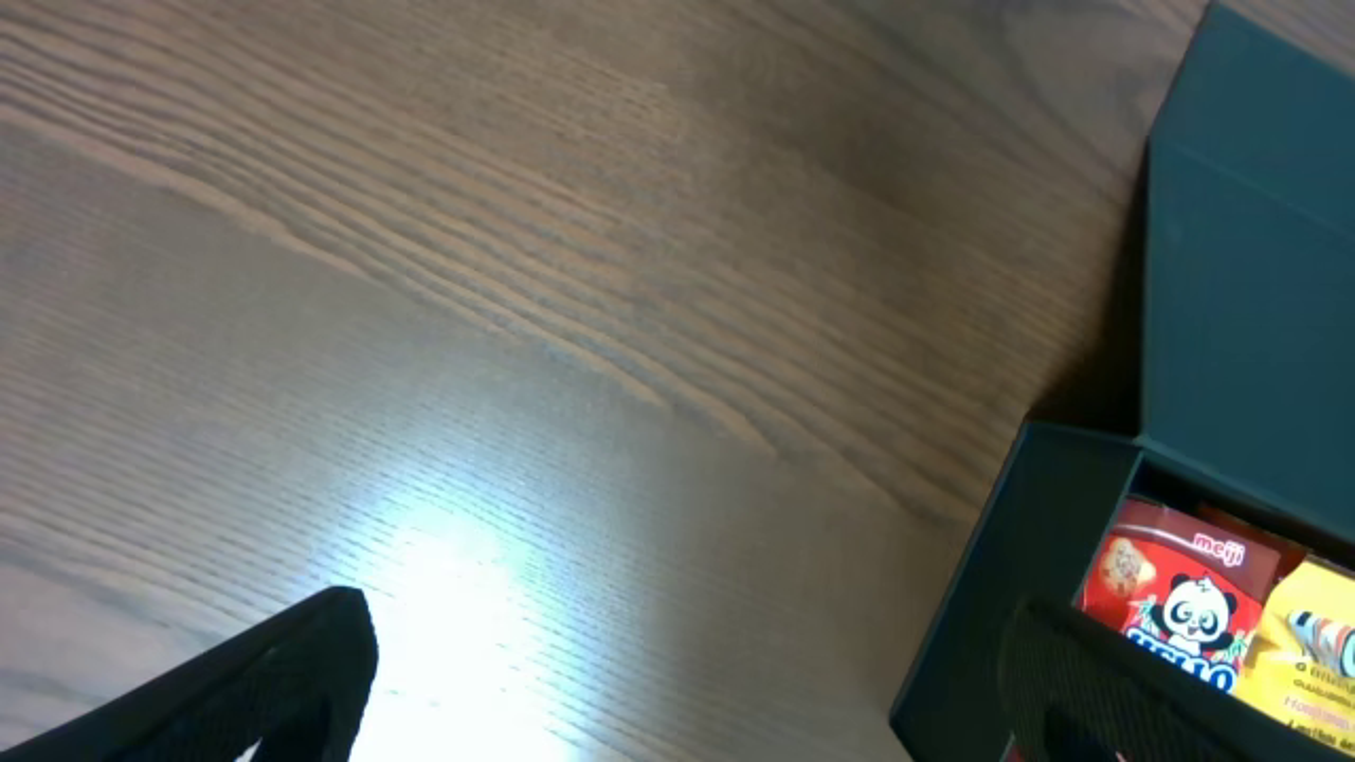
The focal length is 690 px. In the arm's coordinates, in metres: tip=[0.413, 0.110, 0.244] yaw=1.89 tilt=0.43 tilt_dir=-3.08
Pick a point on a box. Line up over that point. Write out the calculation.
Box: pixel (1243, 441)
Going straight down, the gripper lands at: (623, 426)
Gap right in the image ≈ 0.270 m
Gap up in the image ≈ 0.002 m
Image right, in the arm's axes = (cos(yaw), sin(yaw)) = (cos(1.89), sin(1.89)) = (-0.314, 0.949)
Image up, in the arm's axes = (-sin(yaw), cos(yaw)) = (-0.949, -0.314)
Move = gap right × image right + gap up × image up = 0.270 × (-0.314, 0.949) + 0.002 × (-0.949, -0.314) = (-0.087, 0.256) m
New position = tip + move = (0.413, 0.110) + (-0.087, 0.256) = (0.326, 0.366) m
Length of the move = √((-0.087)² + 0.256²) = 0.270 m
Lined up before moving (within 0.02 m)? 0.270 ≥ 0.02, so no
